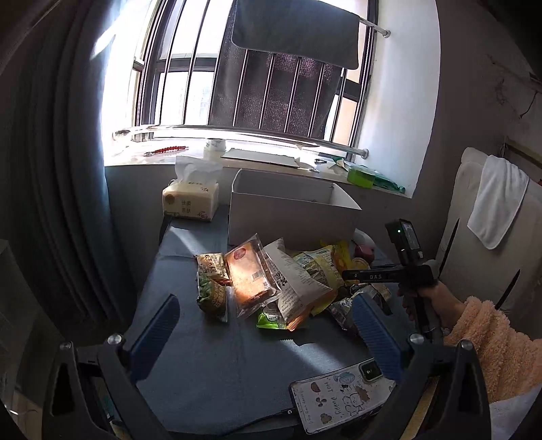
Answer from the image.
**Question:** How much farther than the phone seen at [342, 394] is the spot at [207, 314] from the camera? No need to be exact. Tell me briefly.
**Answer:** 0.10 m, approximately.

**Question:** Which is nearer in depth, the spot at [172, 341] or the spot at [368, 316]? Tell me briefly.
**Answer:** The closer one is the spot at [368, 316].

**Question:** Is it the case that the spot at [120, 218] lies farther from the camera than the spot at [338, 144]? Answer yes or no.
**Answer:** No

**Question:** Quick one: depth of the spot at [430, 126]? No need to be exact. Tell me briefly.
**Answer:** Its depth is about 0.57 m.

**Question:** From this vantage point, how far off is the spot at [290, 100]? No need to be exact. Tell me briefly.
**Answer:** It's 0.86 m away.

